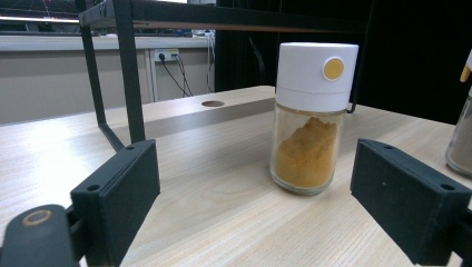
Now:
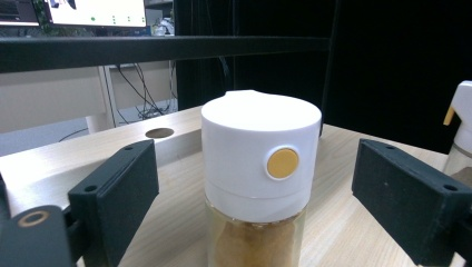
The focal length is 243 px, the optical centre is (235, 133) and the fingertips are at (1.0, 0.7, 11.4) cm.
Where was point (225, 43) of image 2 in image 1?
[274, 18]
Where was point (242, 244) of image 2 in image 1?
[301, 129]
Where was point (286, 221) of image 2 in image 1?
[333, 114]
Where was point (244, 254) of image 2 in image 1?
[302, 137]
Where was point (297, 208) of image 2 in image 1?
[340, 107]
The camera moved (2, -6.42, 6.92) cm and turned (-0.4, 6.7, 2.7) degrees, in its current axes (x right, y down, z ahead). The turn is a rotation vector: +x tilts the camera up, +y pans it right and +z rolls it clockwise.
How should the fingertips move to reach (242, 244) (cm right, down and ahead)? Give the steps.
Match in image 1: (301, 129)
Lens distortion: small
Without the rotation = (301, 129) rotated by (0.4, -6.7, -2.7) degrees = (271, 125)
Shift in y = 125 - 244 = -119 px
Pixels from centre = 125 - 133 = -8 px
Depth = (focal length * move down - pixels from centre * move ahead) / shift = (243 * (-6.42) - (-8) * 6.92) / (-119) = (-1560.06 - (-55.36)) / (-119) = -1504.7 / (-119) = 12.6 cm
Right of the camera = (x - centre x) * depth / focal length = (242 - 235) * 12.6 / 243 = 0.4 cm
Down from the camera = (y - centre y) * depth / focal length = (244 - 133) * 12.6 / 243 = 5.8 cm
Offset = (right, down, depth) - fingertips = (0.4, 5.8, 12.6) - (1.0, 0.7, 11.4) = (-0.6, 5.1, 1.2) cm
Between the fingers? no
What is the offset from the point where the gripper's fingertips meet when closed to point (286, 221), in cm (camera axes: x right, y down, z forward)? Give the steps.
Match in image 1: (333, 114)
Lens distortion: small
Without the rotation = (333, 114) rotated by (0.4, -6.7, -2.7) degrees = (300, 109)
Shift in y = 109 - 221 = -112 px
Pixels from centre = 109 - 133 = -24 px
Depth = (focal length * move down - pixels from centre * move ahead) / shift = (243 * (-6.42) - (-24) * 6.92) / (-112) = (-1560.06 - (-166.08)) / (-112) = -1393.98 / (-112) = 12.4 cm
Right of the camera = (x - centre x) * depth / focal length = (286 - 235) * 12.4 / 243 = 2.6 cm
Down from the camera = (y - centre y) * depth / focal length = (221 - 133) * 12.4 / 243 = 4.5 cm
Offset = (right, down, depth) - fingertips = (2.6, 4.5, 12.4) - (1.0, 0.7, 11.4) = (1.6, 3.8, 1.0) cm
Between the fingers? no
